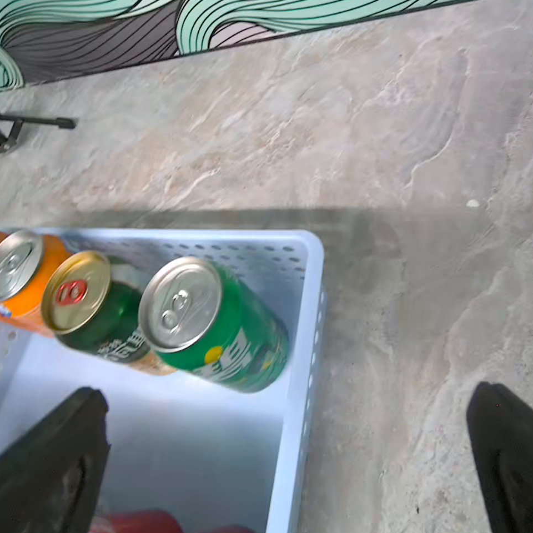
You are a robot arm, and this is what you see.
The green can located at 220,329: still ahead of the fingertips after they advance 4 cm in the direction they face?
Yes
Test item: indicate whether the green can located at 220,329 is located left or right of the gripper. Answer in a sentence.
To grasp the green can located at 220,329, the jaws have to slide left.
